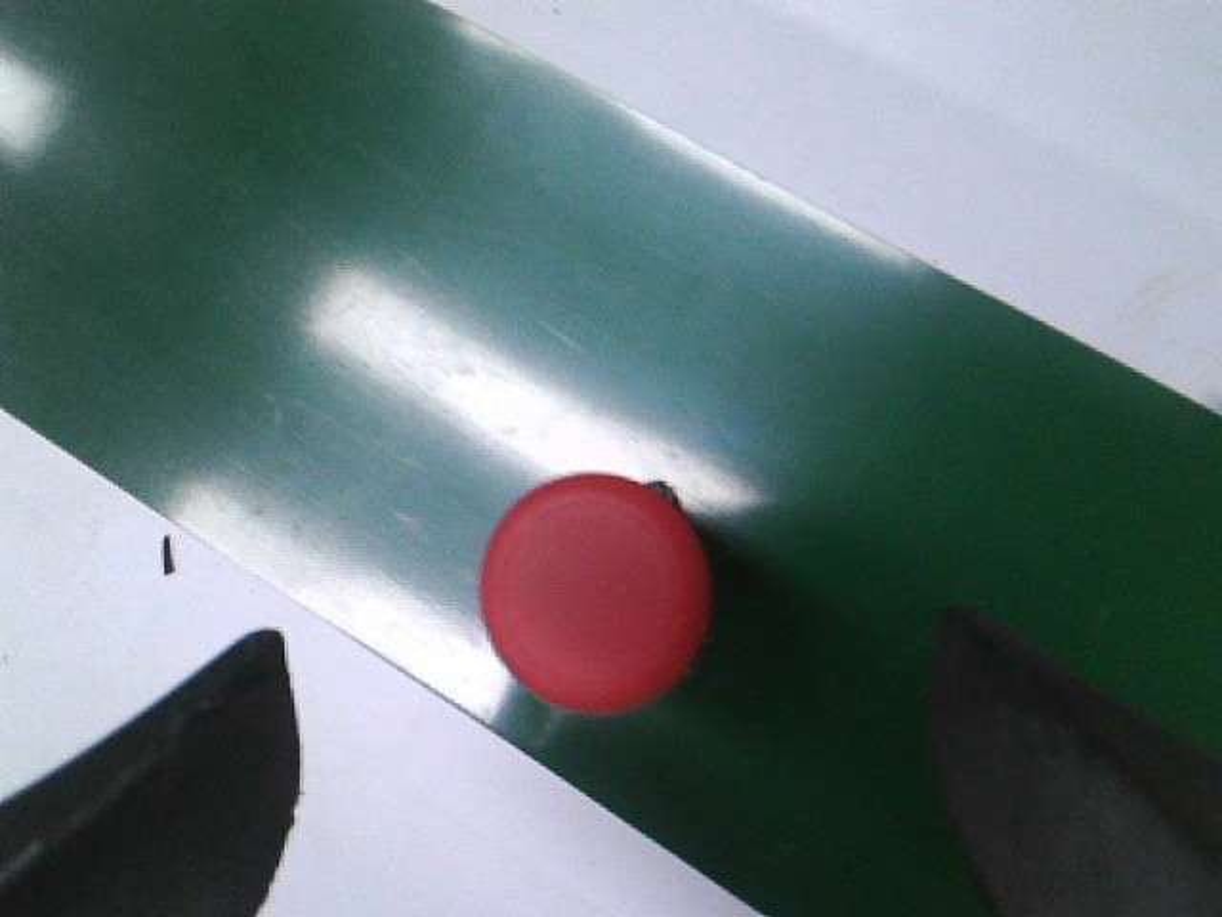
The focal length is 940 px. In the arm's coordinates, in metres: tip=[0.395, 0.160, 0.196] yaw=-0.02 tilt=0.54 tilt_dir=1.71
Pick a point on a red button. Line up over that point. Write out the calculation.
Red button: at (596, 591)
Where the gripper would land: (643, 679)
Gap right in the picture ≈ -0.007 m
Gap up in the picture ≈ 0.013 m
Picture right, in the arm's axes = (cos(yaw), sin(yaw)) = (cos(-0.02), sin(-0.02)) = (1.000, -0.020)
Picture up, in the arm's axes = (-sin(yaw), cos(yaw)) = (0.020, 1.000)
Move = gap right × picture right + gap up × picture up = -0.007 × (1.000, -0.020) + 0.013 × (0.020, 1.000) = (-0.007, 0.013) m
New position = tip + move = (0.395, 0.160) + (-0.007, 0.013) = (0.388, 0.173) m
Distance to move = √((-0.007)² + 0.013²) = 0.015 m
Already lined up (within 0.02 m)? 0.015 < 0.02, so yes
